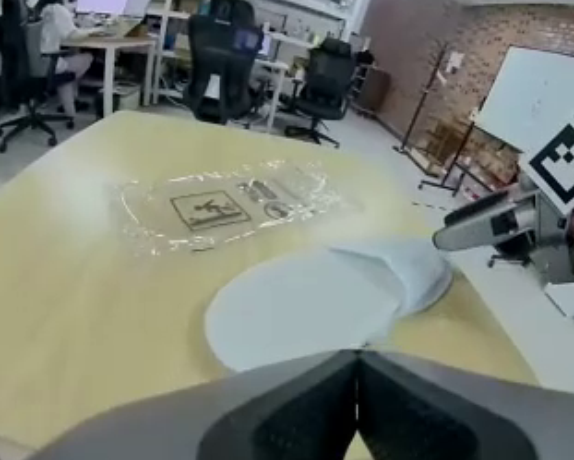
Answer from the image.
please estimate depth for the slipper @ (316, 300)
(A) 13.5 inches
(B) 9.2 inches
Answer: (B) 9.2 inches
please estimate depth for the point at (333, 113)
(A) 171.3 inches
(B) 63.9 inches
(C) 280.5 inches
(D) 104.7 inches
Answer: (D) 104.7 inches
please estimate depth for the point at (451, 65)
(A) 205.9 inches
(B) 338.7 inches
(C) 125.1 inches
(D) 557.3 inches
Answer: (C) 125.1 inches
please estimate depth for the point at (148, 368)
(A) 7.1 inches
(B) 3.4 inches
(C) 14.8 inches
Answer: (A) 7.1 inches
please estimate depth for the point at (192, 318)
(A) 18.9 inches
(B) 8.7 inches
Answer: (B) 8.7 inches
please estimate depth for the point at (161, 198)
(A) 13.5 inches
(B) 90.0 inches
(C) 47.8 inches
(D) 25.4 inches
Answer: (A) 13.5 inches
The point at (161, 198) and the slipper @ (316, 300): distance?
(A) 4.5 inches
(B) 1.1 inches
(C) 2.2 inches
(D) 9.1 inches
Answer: (D) 9.1 inches
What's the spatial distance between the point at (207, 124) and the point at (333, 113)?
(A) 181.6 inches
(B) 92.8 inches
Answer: (B) 92.8 inches
